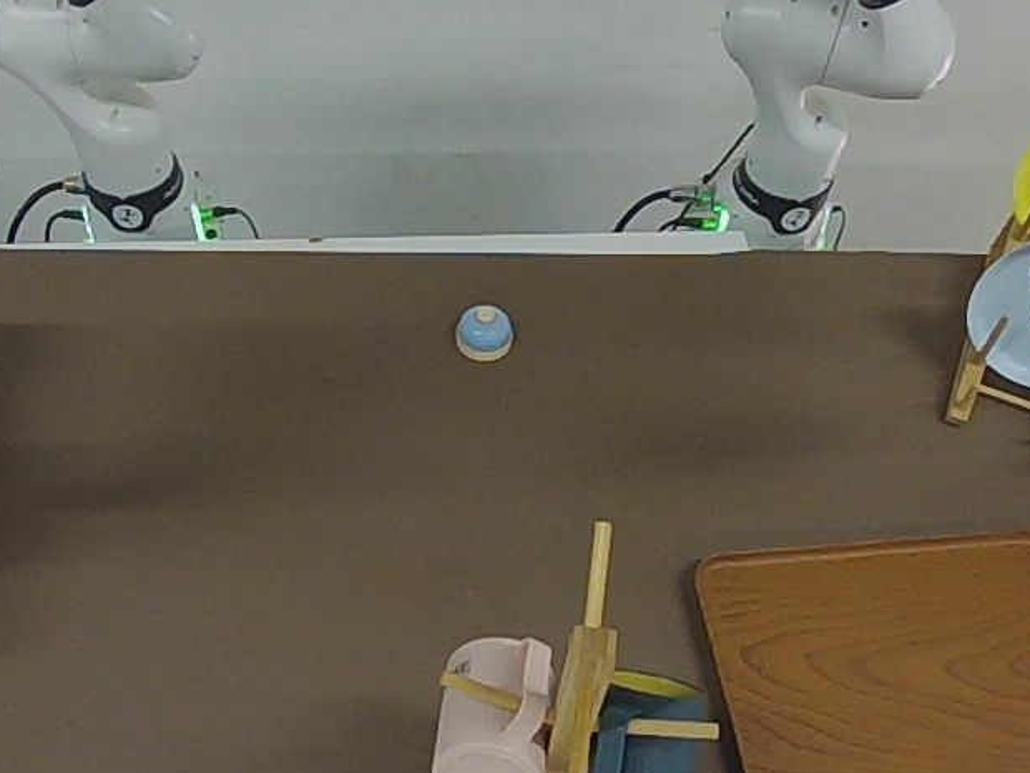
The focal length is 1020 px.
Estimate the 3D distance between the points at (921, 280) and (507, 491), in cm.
59.0
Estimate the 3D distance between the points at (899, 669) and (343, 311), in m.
0.693
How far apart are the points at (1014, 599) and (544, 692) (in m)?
0.560
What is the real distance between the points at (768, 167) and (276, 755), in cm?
90.7
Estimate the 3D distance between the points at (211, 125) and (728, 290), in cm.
104.6
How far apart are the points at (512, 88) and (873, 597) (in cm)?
115.2
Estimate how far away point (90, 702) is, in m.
0.907
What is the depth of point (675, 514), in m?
1.034
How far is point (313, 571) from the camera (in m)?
0.989
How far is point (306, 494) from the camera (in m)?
1.041
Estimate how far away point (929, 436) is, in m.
1.092
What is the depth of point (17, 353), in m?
1.140
